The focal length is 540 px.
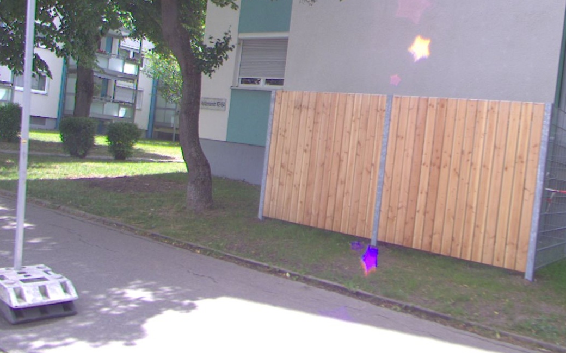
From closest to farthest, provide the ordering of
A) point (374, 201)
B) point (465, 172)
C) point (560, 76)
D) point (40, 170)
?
point (465, 172)
point (374, 201)
point (560, 76)
point (40, 170)

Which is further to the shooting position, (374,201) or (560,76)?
(560,76)

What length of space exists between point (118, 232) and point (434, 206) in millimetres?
4069

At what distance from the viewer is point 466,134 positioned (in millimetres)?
6206

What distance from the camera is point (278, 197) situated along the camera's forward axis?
26.9ft

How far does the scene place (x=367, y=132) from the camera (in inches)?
283

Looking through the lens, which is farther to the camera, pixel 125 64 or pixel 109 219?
pixel 125 64

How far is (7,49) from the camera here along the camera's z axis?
1461cm

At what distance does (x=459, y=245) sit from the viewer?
6238 mm

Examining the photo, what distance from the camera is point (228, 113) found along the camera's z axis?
47.6ft

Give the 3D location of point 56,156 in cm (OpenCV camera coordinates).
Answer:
(-641, -57, 1684)

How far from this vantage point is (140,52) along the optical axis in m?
39.0

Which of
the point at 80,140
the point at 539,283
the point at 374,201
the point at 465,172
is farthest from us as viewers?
the point at 80,140

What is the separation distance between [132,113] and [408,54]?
2781cm

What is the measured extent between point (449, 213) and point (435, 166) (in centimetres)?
60

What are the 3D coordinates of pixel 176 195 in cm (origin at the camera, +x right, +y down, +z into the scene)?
(-196, 35, 1065)

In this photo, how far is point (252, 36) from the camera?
1413cm

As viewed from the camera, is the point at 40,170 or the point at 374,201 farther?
the point at 40,170

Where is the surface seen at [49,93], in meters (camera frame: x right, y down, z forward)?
(-13.72, -4.81, 34.88)

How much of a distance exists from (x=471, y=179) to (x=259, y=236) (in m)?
2.94

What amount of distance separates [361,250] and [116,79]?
31.0 meters

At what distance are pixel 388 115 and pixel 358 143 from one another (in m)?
0.59

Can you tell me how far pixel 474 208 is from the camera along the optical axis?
613cm
